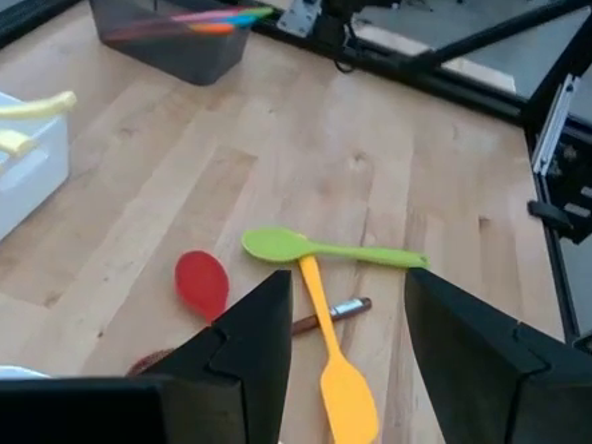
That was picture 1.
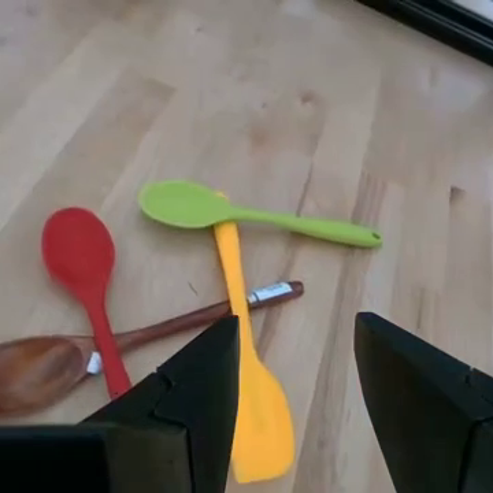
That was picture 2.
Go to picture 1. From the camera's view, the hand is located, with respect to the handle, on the right.
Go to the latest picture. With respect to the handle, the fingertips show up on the left side of the frame.
